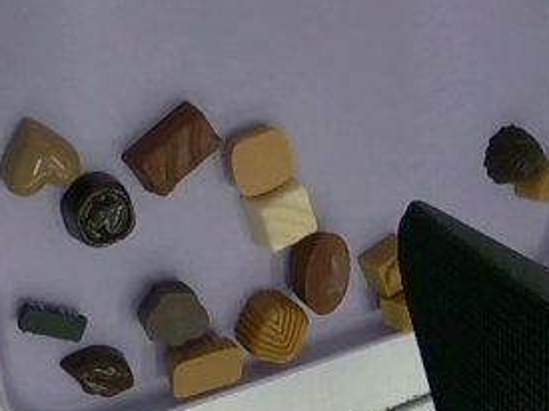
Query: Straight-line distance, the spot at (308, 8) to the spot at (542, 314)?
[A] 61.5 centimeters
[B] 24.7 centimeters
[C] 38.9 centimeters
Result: [B]
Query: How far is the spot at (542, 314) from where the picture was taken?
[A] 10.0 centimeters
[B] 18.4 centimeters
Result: [A]
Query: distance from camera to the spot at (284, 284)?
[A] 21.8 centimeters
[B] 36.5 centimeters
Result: [B]
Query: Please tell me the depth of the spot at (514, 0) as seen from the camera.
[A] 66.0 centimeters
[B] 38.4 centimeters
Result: [B]
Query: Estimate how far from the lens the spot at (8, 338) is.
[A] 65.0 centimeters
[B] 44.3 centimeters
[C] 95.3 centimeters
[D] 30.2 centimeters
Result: [D]
